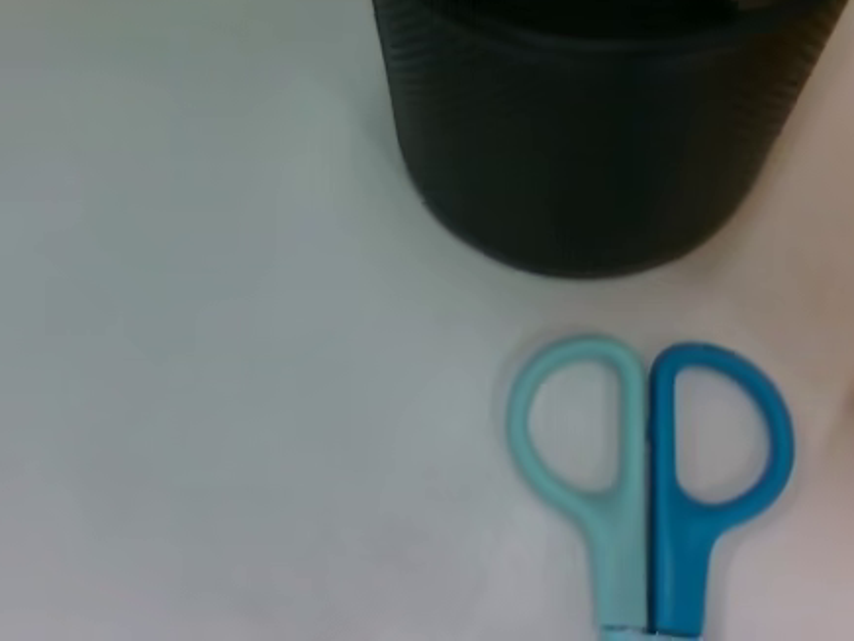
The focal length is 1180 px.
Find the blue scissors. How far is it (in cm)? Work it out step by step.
Pixel: (645, 600)
Edges: (533, 489), (784, 489)
Apparent size = 784 - 533 = 251 px
Physical size ~ 4.6 cm
Depth = focal length * physical size / apparent size = 1180 * 4.6 / 251 = 21.6 cm
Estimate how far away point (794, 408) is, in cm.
22.9
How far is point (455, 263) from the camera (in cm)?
25.0
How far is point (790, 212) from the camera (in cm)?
24.5
